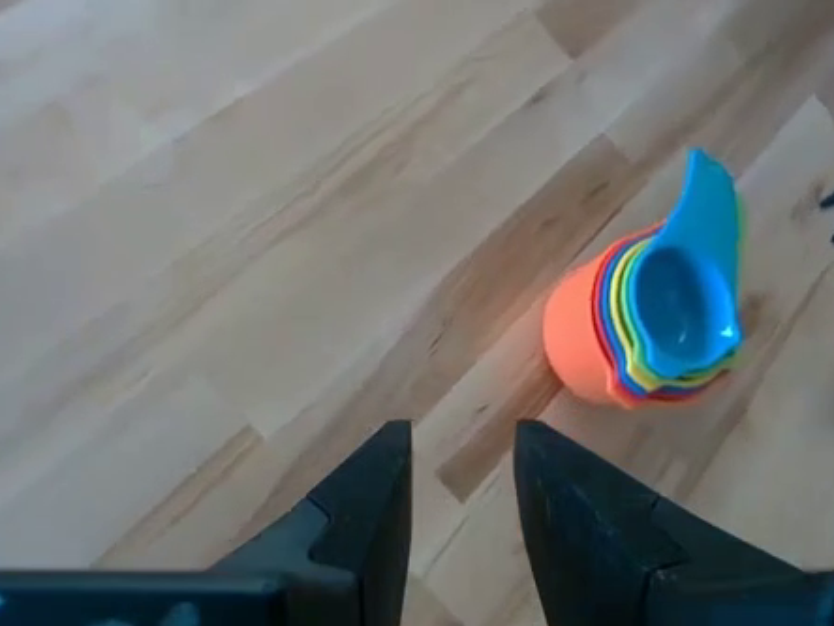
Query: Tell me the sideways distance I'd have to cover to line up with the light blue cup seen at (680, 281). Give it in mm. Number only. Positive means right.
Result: +121
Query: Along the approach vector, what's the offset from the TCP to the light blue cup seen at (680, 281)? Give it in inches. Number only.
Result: 7.8
